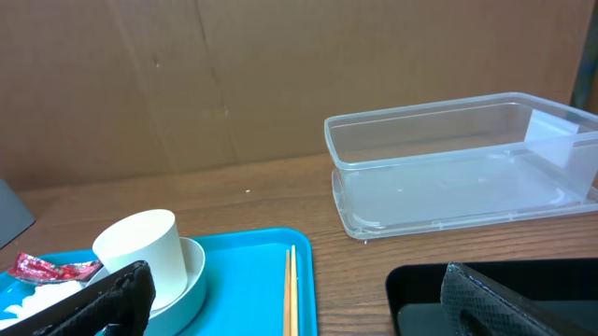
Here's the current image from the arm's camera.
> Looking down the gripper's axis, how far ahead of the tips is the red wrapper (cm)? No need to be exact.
About 21 cm along the axis.
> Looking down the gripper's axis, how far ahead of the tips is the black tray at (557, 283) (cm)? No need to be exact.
About 12 cm along the axis.
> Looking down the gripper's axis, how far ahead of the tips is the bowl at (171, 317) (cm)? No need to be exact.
About 12 cm along the axis.
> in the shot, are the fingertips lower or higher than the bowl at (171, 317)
The fingertips are higher in the shot.
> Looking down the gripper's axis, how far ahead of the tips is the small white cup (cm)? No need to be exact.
About 17 cm along the axis.
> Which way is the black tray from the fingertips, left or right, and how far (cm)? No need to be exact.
Estimate: 22 cm to the right.
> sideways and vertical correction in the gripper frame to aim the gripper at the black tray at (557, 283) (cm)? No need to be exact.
To center the black tray at (557, 283) on the tool axis, the gripper moves 22 cm to the right and 12 cm down.
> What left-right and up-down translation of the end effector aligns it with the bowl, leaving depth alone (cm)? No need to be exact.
It needs 11 cm to the left and 16 cm down.
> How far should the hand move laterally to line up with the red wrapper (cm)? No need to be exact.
Something like 32 cm to the left.
